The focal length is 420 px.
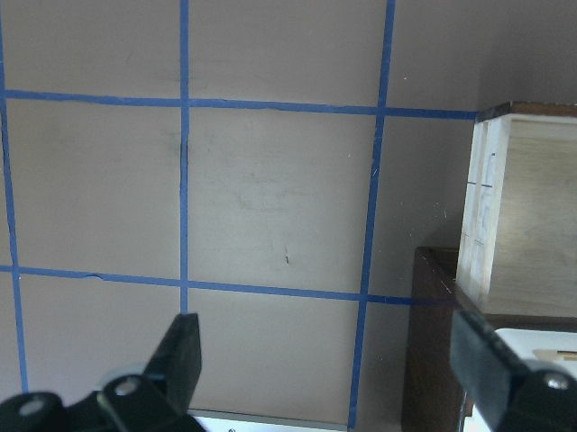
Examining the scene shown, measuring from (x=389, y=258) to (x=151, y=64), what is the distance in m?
0.39

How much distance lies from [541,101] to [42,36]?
2.038ft

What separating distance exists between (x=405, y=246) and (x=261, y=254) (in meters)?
0.18

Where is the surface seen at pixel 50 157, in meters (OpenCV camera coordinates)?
(-0.321, -0.077, 0.553)

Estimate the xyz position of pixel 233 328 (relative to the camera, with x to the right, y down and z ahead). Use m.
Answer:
(-0.079, 0.154, 0.565)

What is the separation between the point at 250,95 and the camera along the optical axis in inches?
20.46

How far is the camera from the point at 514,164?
1.266ft

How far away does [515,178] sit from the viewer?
0.39 m

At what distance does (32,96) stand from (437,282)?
551 millimetres

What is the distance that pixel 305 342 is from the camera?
1.835ft

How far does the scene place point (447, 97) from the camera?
0.50 meters

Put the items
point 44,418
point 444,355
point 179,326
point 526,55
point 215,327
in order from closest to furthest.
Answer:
point 44,418 → point 179,326 → point 444,355 → point 526,55 → point 215,327

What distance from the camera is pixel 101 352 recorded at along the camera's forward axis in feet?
1.93

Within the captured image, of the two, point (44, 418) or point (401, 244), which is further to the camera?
point (401, 244)

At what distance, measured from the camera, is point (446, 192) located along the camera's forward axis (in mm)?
516

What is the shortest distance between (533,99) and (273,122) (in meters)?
0.31

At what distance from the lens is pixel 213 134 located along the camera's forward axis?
530mm

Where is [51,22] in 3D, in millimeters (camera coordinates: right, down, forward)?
(-306, -246, 528)

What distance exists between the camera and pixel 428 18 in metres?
0.49

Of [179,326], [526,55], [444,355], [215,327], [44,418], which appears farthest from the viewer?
[215,327]

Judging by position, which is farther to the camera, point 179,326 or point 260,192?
point 260,192

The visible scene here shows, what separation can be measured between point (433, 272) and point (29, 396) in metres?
0.42

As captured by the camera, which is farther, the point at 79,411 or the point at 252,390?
the point at 252,390
